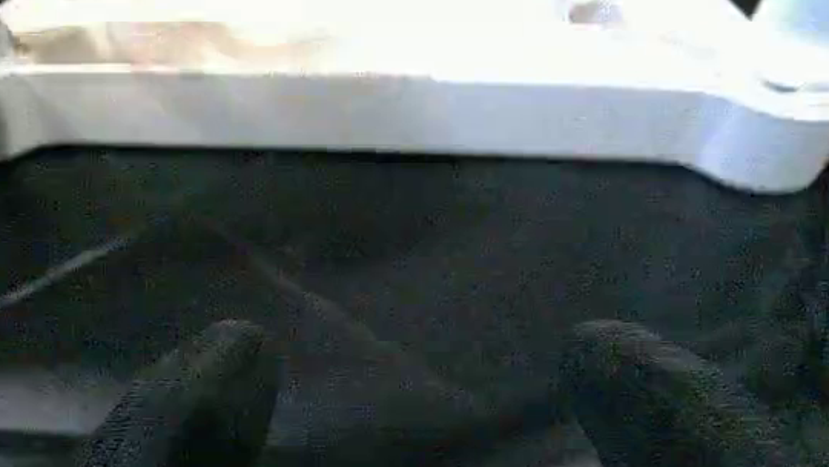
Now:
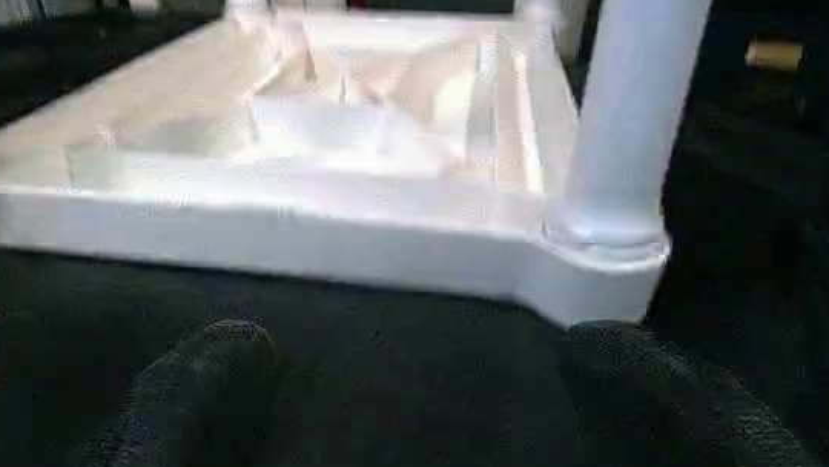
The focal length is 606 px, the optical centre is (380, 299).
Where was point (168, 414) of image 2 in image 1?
on the gripper
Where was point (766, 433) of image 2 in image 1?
on the gripper
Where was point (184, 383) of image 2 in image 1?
on the gripper
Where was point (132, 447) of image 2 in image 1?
on the gripper
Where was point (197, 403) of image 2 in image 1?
on the gripper
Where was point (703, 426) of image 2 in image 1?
on the gripper
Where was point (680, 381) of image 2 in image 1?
on the gripper
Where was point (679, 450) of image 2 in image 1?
on the gripper
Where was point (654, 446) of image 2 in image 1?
on the gripper
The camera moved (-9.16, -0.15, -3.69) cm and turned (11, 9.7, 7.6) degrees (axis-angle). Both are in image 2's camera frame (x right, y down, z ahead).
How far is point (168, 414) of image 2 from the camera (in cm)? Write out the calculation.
Match in image 1: it moves with the camera, so can't triangulate
Depth by eye ≈ 7.6 cm
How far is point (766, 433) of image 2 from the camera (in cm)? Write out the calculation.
Match in image 1: it moves with the camera, so can't triangulate
Depth by eye ≈ 6.9 cm
